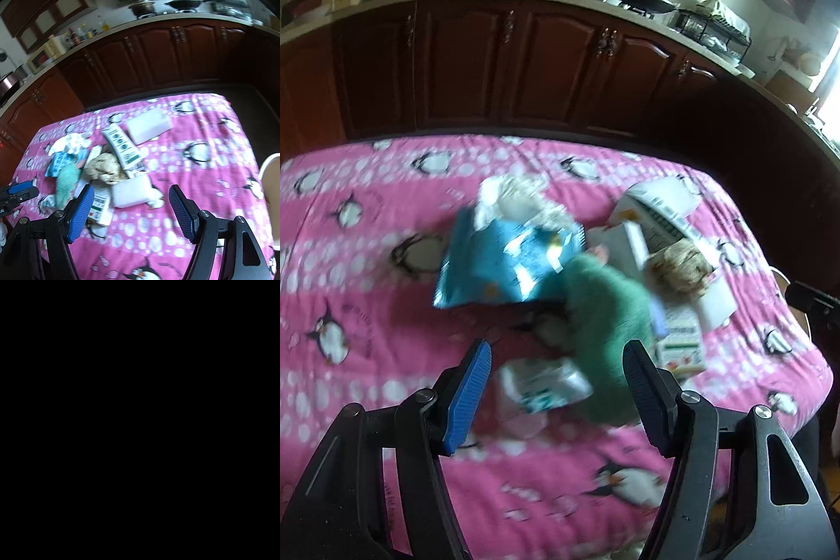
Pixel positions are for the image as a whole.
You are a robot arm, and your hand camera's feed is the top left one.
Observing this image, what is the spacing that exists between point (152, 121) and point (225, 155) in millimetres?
160

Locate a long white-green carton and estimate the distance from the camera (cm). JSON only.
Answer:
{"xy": [124, 146], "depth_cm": 22.5}

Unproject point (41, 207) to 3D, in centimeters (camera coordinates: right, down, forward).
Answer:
(-26.2, 17.4, 24.8)

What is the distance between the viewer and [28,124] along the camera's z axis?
0.77m

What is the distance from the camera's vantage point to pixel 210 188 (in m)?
0.18

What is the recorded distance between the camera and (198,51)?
2.968 feet

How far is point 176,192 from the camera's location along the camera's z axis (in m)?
0.10

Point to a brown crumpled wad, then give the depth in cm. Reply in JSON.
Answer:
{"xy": [105, 168], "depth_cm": 19.4}

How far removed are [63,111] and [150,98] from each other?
0.91 metres

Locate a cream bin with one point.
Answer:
[279,202]

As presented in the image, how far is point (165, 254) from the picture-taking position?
126 millimetres

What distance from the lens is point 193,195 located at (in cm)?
18.3

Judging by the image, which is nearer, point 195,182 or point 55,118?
point 195,182

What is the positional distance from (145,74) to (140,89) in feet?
0.58

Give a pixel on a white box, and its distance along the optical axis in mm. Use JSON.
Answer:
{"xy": [130, 191], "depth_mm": 189}

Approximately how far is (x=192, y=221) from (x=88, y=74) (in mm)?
1420

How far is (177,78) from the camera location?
115.7 centimetres

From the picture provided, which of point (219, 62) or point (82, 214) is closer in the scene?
point (82, 214)

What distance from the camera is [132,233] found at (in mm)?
166

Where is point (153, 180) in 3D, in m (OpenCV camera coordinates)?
(0.024, 0.070, 0.223)

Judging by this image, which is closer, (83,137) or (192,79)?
(83,137)
